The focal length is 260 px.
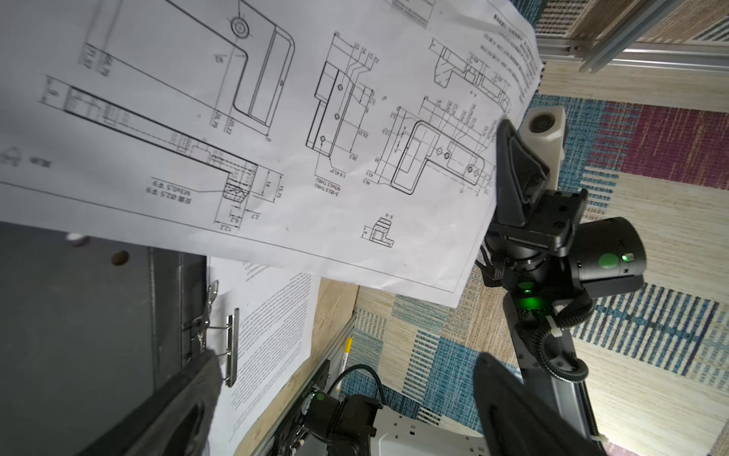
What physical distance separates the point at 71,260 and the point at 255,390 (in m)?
0.25

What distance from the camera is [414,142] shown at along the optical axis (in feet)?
0.60

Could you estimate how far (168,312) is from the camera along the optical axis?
0.17m

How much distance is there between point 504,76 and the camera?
201 mm

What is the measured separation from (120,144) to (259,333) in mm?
224

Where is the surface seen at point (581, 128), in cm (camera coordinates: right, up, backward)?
(53.6, 20.5, -59.7)

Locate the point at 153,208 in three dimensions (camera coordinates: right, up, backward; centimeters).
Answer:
(-9.7, 0.6, -12.2)

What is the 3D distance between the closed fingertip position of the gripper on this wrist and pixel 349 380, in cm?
84.3

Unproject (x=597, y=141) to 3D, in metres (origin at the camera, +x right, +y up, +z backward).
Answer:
(0.565, 0.174, -0.590)

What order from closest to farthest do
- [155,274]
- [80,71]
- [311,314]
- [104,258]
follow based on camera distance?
[80,71]
[104,258]
[155,274]
[311,314]

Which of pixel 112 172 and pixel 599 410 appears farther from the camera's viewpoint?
pixel 599 410

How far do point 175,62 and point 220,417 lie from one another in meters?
0.28

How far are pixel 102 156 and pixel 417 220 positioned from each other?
0.607ft

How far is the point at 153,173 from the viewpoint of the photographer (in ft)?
0.38

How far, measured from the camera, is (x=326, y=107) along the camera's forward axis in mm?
151

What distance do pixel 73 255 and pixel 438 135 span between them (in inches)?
8.60

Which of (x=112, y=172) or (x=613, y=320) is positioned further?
(x=613, y=320)

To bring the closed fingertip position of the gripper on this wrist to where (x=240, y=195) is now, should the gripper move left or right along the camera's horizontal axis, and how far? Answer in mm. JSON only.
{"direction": "left", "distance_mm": 61}

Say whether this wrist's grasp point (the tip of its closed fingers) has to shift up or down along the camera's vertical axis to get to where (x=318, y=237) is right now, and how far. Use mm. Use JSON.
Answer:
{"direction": "up", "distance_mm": 41}

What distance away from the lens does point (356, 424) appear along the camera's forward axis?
44.0 cm

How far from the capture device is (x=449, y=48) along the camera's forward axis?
0.581 feet

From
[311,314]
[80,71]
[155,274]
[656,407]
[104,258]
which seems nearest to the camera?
[80,71]

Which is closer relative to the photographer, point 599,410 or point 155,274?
point 155,274

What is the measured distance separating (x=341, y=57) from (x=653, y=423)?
971mm

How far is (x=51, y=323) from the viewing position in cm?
11.8

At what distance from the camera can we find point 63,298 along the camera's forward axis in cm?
11.9

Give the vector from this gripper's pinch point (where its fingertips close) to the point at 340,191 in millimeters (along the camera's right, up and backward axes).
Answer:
(-9, 70, -75)
